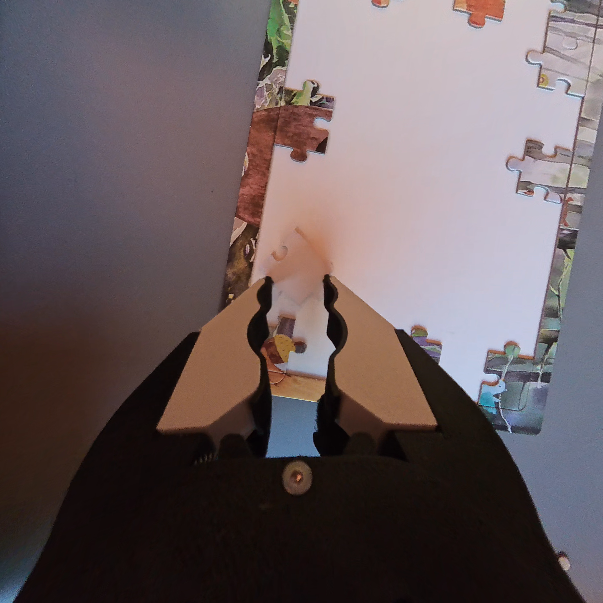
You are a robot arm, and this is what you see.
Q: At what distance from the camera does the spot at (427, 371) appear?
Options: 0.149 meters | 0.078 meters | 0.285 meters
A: 0.078 meters
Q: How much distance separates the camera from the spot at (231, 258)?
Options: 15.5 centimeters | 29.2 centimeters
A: 15.5 centimeters
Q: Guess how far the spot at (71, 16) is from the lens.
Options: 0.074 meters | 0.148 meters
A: 0.148 meters
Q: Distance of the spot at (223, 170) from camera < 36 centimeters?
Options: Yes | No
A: Yes
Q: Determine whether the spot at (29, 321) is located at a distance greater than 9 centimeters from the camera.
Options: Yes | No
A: Yes
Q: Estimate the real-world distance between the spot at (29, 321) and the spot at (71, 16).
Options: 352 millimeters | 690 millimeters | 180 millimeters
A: 180 millimeters
